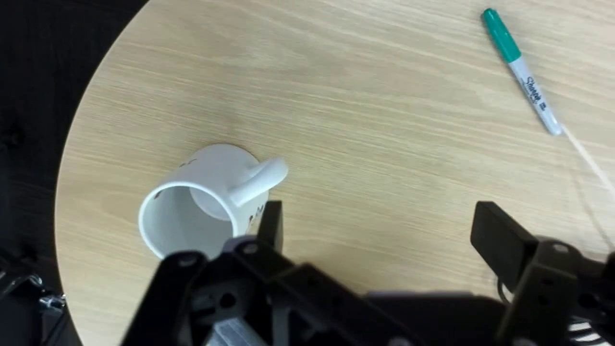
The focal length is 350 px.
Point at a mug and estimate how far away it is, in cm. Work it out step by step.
Pixel: (219, 165)
Edge pixels: (152, 251), (258, 161)
Size in pixels = sqrt((258 - 152)**2 + (251 - 161)**2) = 139 px
Physical size ~ 13.4 cm
Depth = focal length * physical size / size in pixels = 350 * 13.4 / 139 = 33.7 cm
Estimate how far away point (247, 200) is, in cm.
31.0
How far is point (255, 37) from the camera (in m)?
0.347
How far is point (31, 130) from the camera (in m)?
1.245
